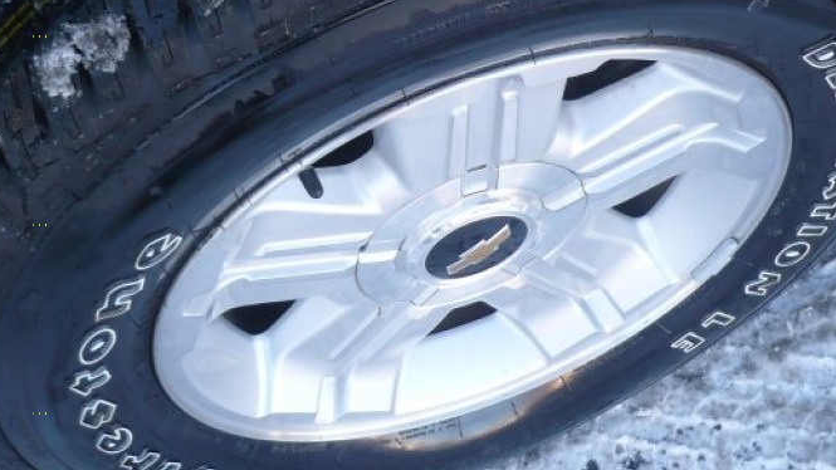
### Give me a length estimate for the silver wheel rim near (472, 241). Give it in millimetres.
It's about 513 mm long.

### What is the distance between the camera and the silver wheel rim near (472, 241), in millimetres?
I'd say 1465 mm.

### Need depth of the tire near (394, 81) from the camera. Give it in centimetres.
125.9 cm from the camera.

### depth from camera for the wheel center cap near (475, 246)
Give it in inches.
About 57.9 in from the camera.

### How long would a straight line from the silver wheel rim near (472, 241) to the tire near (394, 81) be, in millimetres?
245 mm or so.

